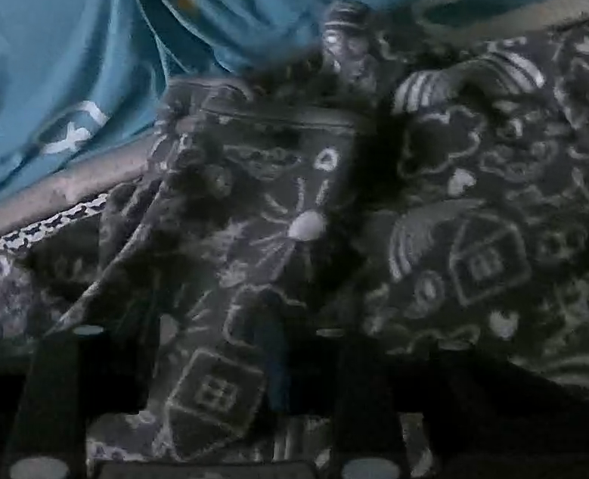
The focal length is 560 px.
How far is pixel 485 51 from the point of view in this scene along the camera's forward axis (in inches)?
11.03

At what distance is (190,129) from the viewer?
302 mm

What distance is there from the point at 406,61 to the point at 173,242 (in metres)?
0.147

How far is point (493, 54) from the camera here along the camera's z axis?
265 millimetres

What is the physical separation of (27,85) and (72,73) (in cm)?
4.4

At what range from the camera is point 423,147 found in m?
0.257

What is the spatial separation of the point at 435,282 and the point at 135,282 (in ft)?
0.452

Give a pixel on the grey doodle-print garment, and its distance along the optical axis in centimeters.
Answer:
(539, 254), 19.8 centimeters

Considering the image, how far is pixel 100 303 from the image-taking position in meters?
0.251

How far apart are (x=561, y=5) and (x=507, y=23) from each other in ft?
0.126

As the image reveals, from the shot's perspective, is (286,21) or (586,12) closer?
(586,12)

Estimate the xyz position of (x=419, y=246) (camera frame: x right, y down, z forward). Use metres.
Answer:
(0.050, 0.003, 0.224)

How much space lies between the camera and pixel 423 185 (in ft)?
0.812

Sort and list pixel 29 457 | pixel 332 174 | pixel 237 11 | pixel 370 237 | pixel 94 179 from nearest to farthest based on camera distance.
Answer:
pixel 29 457, pixel 370 237, pixel 332 174, pixel 237 11, pixel 94 179

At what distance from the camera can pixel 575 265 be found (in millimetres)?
190

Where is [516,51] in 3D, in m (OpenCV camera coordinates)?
(0.119, -0.094, 0.267)

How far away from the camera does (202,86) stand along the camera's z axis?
1.015ft

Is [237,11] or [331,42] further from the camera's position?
[237,11]
